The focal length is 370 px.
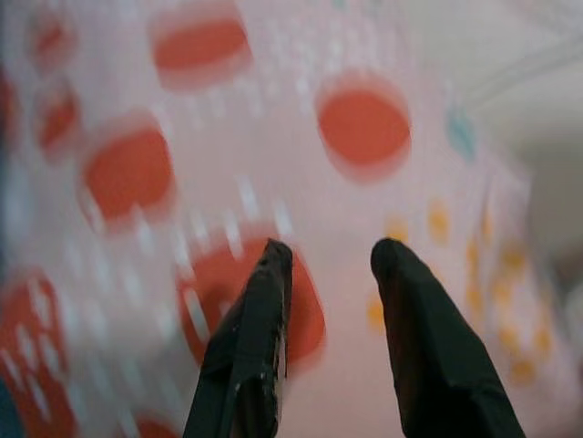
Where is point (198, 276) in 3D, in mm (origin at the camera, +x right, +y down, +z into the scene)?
(-43, 26, 167)

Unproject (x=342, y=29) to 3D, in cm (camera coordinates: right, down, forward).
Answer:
(2.8, -10.7, 20.9)

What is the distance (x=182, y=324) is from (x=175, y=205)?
55mm

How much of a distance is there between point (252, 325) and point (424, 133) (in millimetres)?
164

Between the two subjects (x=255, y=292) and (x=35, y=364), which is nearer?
(x=255, y=292)

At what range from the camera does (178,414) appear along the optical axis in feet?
0.52

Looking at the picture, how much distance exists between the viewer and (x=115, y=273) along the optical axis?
173 mm

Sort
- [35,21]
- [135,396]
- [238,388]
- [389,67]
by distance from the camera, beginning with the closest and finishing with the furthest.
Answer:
[238,388], [135,396], [389,67], [35,21]

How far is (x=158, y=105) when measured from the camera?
195mm

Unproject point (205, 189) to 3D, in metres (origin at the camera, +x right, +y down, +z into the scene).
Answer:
(-0.043, -0.014, 0.179)

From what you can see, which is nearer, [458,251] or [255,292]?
[255,292]

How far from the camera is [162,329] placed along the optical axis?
0.536 ft

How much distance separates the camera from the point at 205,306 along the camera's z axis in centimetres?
16.3

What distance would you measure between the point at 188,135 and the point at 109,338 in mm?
103

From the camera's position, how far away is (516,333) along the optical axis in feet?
0.60

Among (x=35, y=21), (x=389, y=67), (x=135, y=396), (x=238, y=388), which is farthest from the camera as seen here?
(x=35, y=21)

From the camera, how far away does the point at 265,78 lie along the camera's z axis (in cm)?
19.5

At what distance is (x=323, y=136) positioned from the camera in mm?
184

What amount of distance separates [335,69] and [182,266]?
0.13 metres

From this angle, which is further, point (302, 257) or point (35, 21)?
point (35, 21)

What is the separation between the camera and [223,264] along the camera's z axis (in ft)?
0.55

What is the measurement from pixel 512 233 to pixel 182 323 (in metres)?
0.18

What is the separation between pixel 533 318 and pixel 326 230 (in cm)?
12.4
